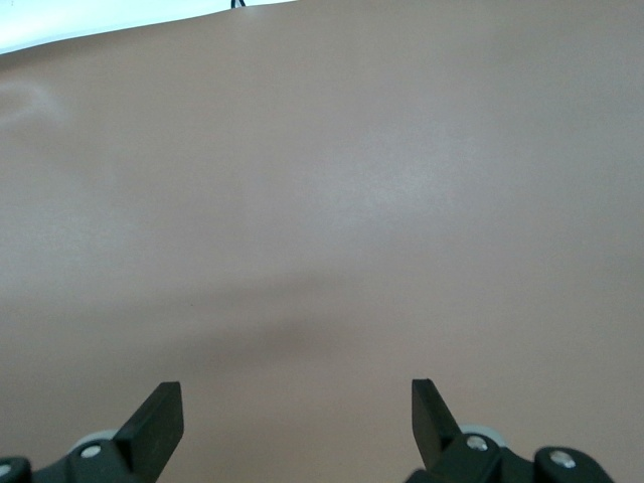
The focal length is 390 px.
The estimated depth of pixel (478, 117) from the camera is 0.618 m.
Pixel (36, 264) appears at a camera distance of 0.652 m.
The distance separating pixel (221, 25) and pixel (275, 341) is roughly 0.523 m.
Pixel (221, 25) sits 0.625 m from the camera.
Going straight from pixel (478, 117) to pixel (567, 57) covers 0.166 m.
Pixel (137, 274) lies at a distance from pixel (36, 264) of about 0.174 m.
